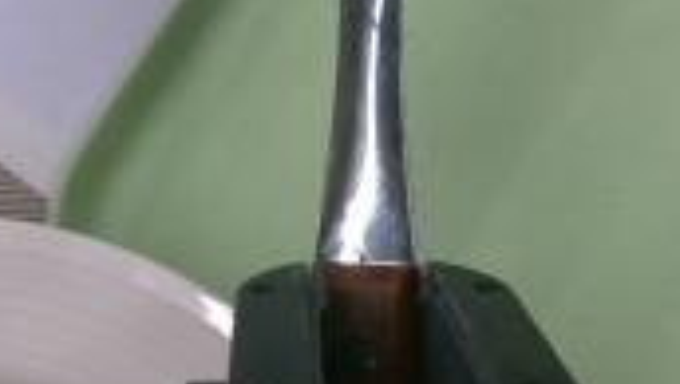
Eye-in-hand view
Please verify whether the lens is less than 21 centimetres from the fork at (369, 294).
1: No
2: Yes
2
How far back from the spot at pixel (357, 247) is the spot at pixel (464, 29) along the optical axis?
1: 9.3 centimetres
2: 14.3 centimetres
1
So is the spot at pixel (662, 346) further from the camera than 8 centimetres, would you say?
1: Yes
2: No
1
